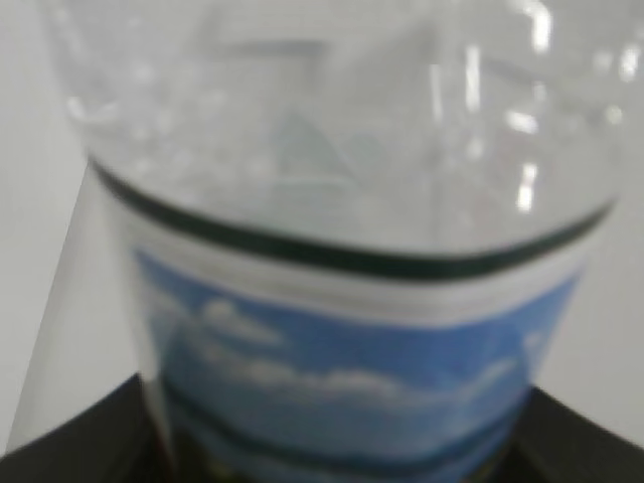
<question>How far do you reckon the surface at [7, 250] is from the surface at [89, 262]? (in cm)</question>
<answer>7.7</answer>
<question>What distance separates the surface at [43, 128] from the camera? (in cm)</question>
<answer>40.7</answer>
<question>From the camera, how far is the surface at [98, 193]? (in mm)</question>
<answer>457</answer>
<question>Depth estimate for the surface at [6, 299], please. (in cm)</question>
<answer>35.5</answer>
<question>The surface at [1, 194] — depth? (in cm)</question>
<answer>35.3</answer>
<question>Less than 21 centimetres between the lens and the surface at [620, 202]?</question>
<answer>no</answer>
